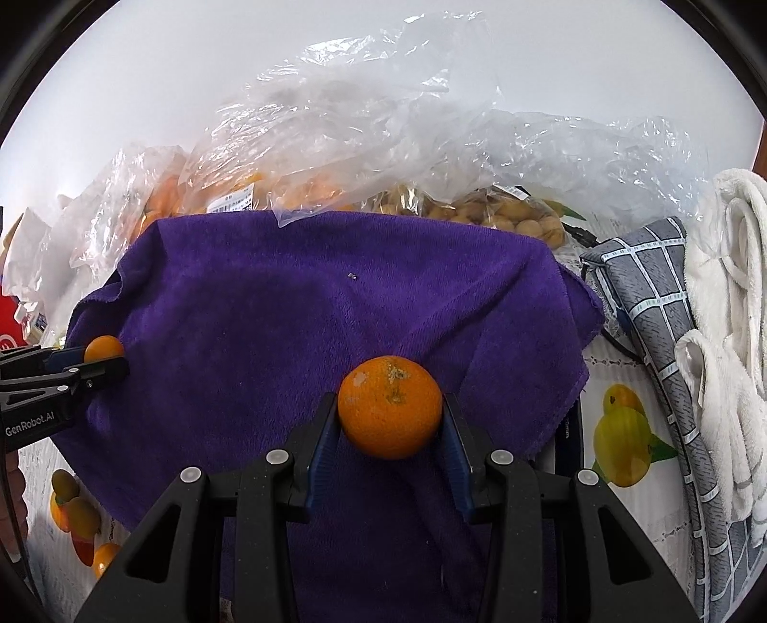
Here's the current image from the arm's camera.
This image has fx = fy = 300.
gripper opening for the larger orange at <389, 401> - 3.8 centimeters
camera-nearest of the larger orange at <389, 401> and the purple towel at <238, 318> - the larger orange
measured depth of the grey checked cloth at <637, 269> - 14.3 centimeters
